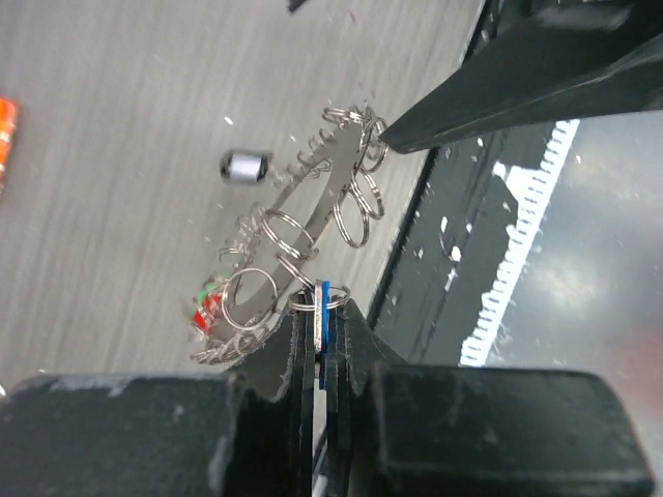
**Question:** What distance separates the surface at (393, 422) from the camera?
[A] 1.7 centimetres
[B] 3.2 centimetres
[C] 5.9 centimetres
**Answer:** [B] 3.2 centimetres

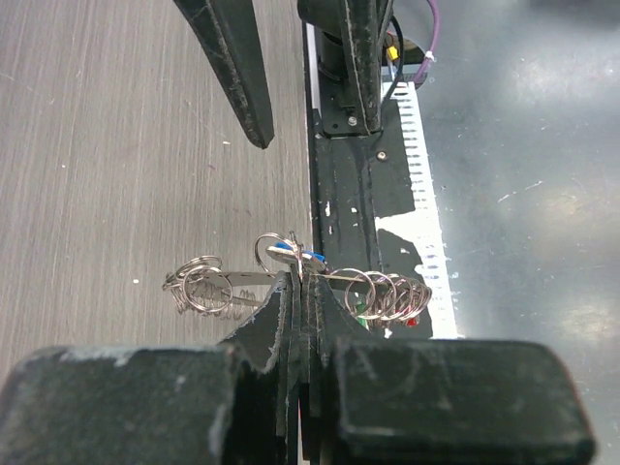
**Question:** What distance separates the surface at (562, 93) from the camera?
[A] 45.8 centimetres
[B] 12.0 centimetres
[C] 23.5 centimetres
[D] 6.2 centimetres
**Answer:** [A] 45.8 centimetres

